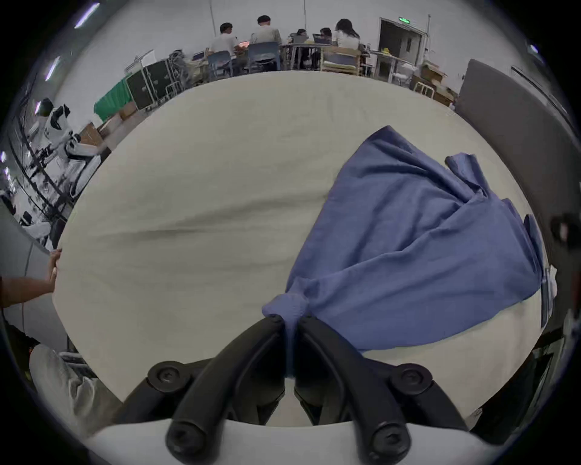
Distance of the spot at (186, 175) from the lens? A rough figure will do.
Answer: Roughly 26 cm.
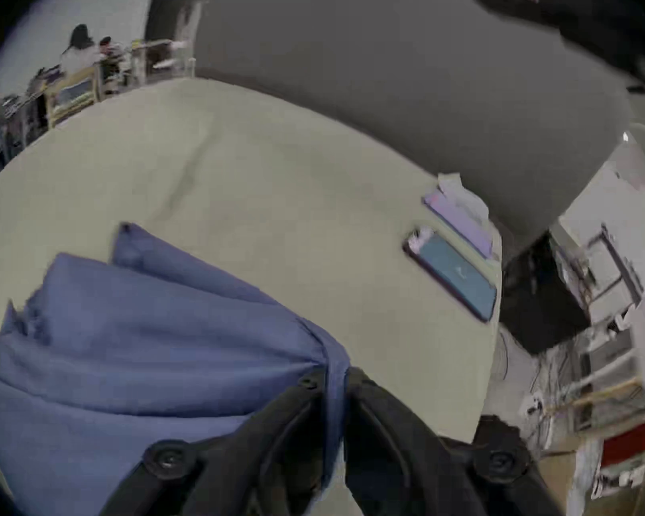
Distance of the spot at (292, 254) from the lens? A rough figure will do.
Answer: Roughly 23 cm.
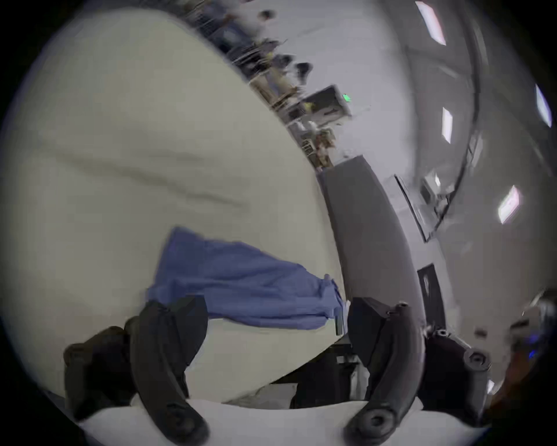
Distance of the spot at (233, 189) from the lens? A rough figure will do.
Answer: Roughly 38 cm.
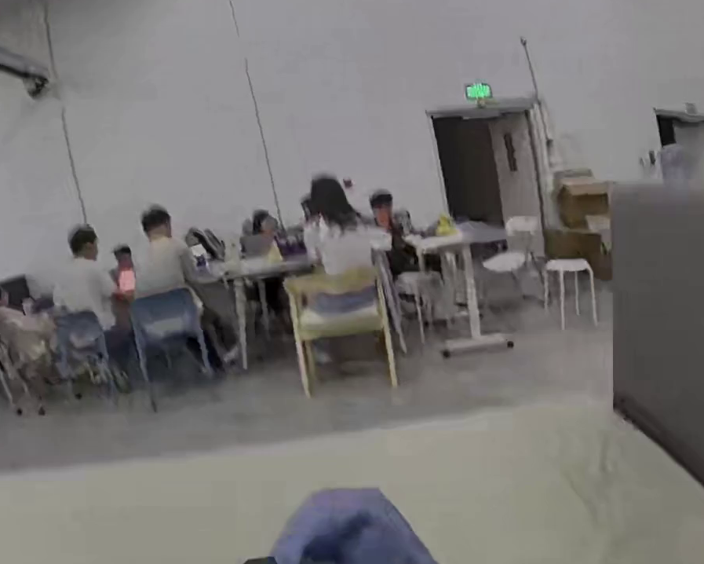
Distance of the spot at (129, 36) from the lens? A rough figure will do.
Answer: Roughly 506 cm.
